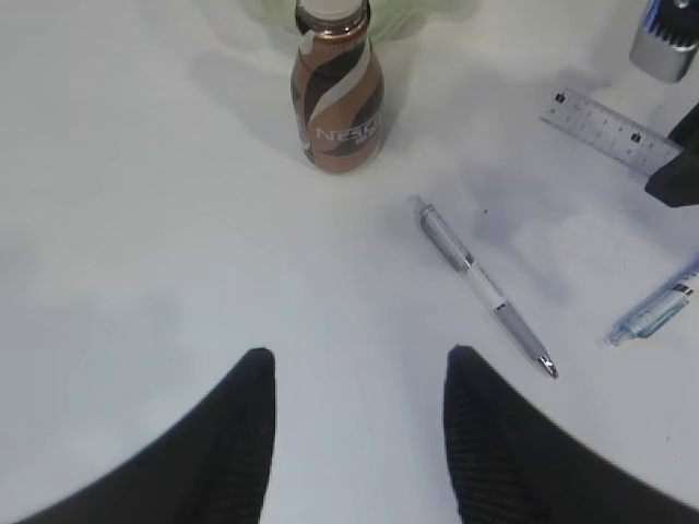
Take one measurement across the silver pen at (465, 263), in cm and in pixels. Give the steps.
Real size: about 15.0 cm
Edges: (413, 199), (556, 377)
Apparent size = sqrt((556 - 413)^2 + (377 - 199)^2) = 228 px
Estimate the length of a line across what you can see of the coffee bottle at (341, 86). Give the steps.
Real size: about 5.4 cm
Edges: (291, 86), (383, 86)
Apparent size = 383 - 291 = 92 px
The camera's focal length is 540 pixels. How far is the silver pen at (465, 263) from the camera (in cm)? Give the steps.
Distance = focal length * real size / apparent size = 540 * 15.0 / 228 = 35.5 cm
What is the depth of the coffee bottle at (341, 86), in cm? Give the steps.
Distance = focal length * real size / apparent size = 540 * 5.4 / 92 = 31.7 cm
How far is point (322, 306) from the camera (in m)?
0.36
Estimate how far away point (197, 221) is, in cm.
37.9
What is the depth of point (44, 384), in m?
0.35
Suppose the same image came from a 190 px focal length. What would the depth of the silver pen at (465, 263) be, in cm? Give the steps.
Distance = focal length * real size / apparent size = 190 * 15.0 / 228 = 12.5 cm
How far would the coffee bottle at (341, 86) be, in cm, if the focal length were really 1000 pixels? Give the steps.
Distance = focal length * real size / apparent size = 1000 * 5.4 / 92 = 58.7 cm
